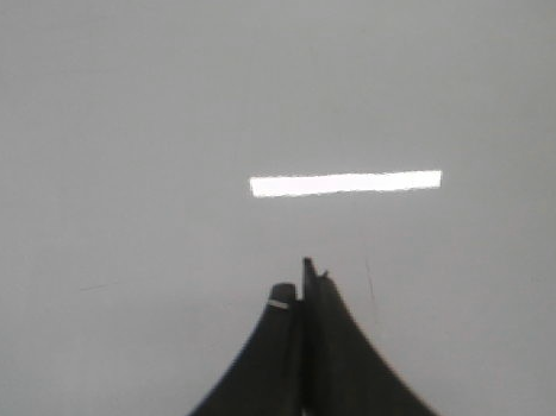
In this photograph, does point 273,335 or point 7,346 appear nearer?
point 273,335

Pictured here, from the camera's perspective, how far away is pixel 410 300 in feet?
1.202

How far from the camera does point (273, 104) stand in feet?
1.234

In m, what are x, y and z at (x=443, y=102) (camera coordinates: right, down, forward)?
(0.107, -0.068, 0.371)

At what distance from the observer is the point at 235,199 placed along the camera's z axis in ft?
1.227

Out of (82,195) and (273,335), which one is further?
(82,195)

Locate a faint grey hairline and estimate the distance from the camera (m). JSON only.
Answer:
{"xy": [369, 277], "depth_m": 0.368}

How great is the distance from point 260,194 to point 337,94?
8.2cm

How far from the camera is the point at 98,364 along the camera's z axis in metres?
0.373

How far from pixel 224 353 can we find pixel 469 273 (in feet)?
0.522

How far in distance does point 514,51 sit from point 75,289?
1.042ft

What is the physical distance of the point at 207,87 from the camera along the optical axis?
0.378 m

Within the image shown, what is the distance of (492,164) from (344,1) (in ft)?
0.468

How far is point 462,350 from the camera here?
0.364 meters

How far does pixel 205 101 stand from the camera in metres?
0.378

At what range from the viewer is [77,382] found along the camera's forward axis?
373 millimetres

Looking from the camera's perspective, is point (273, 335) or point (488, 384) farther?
point (488, 384)

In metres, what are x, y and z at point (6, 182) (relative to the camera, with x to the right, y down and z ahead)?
(-0.172, -0.017, 0.380)
